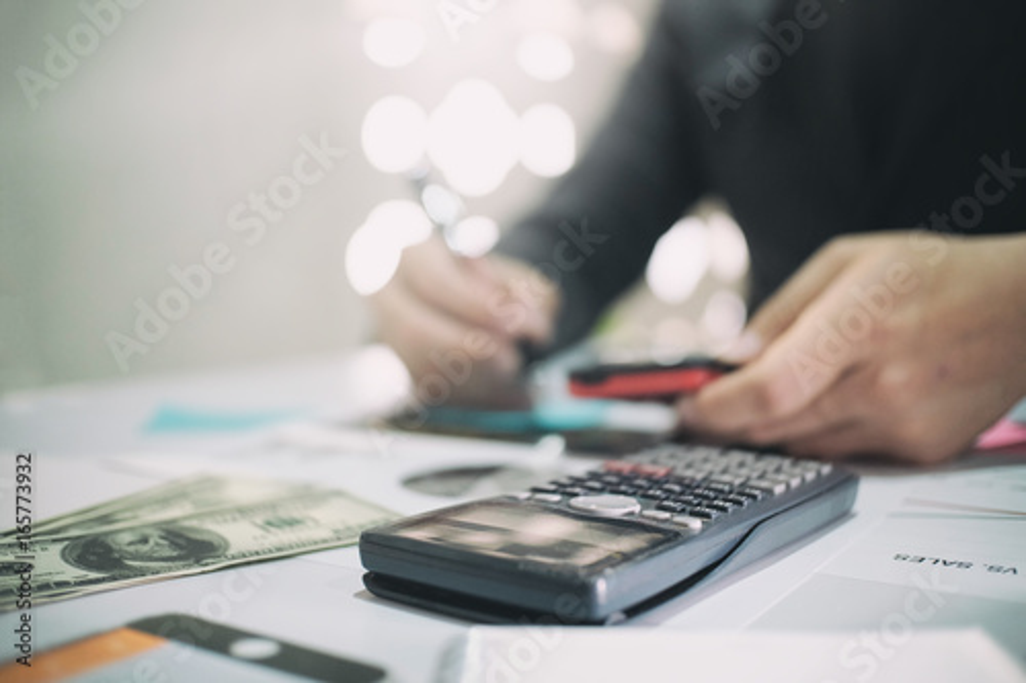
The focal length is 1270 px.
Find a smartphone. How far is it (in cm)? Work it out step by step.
Pixel: (647, 378)
Edge pixels: (569, 386), (735, 368)
Size in the image = sqrt((735 - 569)^2 + (386 - 368)^2) = 167 px
Actual size ≈ 7.0 cm
Distance from the camera = focal length * actual size / size in the image = 1270 * 7.0 / 167 = 53.2 cm
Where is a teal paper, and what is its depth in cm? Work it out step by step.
Pixel: (212, 419)
Edge pixels: (146, 423), (298, 415)
Size in the image = sqrt((298 - 146)^2 + (423 - 415)^2) = 152 px
Actual size ≈ 7.4 cm
Distance from the camera = focal length * actual size / size in the image = 1270 * 7.4 / 152 = 61.8 cm
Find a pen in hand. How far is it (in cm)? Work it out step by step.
Pixel: (448, 224)
Edge pixels: (417, 167), (532, 362)
Size in the image = sqrt((532 - 417)^2 + (362 - 167)^2) = 226 px
Actual size ≈ 11.9 cm
Distance from the camera = focal length * actual size / size in the image = 1270 * 11.9 / 226 = 66.9 cm
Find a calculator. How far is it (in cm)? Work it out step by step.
Pixel: (606, 536)
Edge pixels: (364, 581), (856, 487)
Size in the image = sqrt((856 - 364)^2 + (581 - 487)^2) = 501 px
Actual size ≈ 15.0 cm
Distance from the camera = focal length * actual size / size in the image = 1270 * 15.0 / 501 = 38.0 cm
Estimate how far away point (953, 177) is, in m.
0.715
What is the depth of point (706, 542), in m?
0.382
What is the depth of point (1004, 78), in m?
0.682
